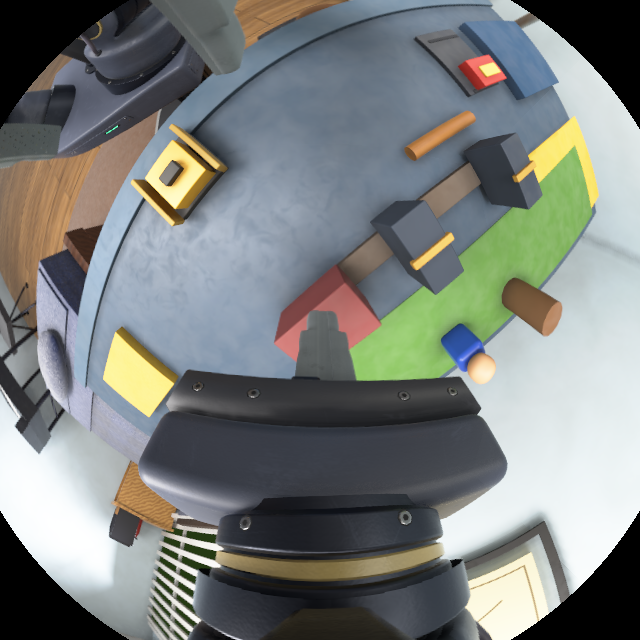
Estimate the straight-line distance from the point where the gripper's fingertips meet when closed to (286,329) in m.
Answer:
0.10

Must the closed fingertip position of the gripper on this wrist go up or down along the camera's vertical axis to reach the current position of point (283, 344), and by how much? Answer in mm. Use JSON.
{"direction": "down", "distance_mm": 27}

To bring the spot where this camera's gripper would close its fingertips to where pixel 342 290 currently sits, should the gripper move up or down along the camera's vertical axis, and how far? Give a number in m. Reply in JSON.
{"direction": "up", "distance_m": 0.033}

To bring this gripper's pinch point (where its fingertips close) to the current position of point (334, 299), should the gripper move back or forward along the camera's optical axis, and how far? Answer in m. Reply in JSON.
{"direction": "forward", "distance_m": 0.073}

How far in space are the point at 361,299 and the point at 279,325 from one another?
113mm

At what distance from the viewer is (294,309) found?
292 millimetres

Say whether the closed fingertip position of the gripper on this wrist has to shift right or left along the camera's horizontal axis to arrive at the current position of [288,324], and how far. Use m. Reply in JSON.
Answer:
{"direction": "left", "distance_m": 0.039}

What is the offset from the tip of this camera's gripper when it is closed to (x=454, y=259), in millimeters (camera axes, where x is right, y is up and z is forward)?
(153, 71, 56)

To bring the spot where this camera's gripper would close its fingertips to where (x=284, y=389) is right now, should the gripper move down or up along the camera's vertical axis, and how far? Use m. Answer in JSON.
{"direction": "down", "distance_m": 0.021}

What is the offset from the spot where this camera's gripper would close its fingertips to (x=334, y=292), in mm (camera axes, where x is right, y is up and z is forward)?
(14, 31, 70)

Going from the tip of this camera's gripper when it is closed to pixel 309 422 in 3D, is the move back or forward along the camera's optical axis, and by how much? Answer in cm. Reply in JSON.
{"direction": "back", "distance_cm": 10.4}

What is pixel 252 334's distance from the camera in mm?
368

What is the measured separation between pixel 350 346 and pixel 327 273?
0.338 feet

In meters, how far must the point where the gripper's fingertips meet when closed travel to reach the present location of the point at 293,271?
0.18

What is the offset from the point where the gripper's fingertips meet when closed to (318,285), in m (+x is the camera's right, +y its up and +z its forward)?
(-0.003, 0.047, 0.125)

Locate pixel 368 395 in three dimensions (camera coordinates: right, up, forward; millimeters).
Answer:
(16, -25, 70)

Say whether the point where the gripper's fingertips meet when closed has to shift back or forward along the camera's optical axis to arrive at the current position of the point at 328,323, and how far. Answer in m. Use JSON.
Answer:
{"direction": "back", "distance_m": 0.023}

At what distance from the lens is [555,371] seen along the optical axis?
1.619 ft

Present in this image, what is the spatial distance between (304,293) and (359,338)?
0.336ft

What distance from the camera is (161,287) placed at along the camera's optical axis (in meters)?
0.32
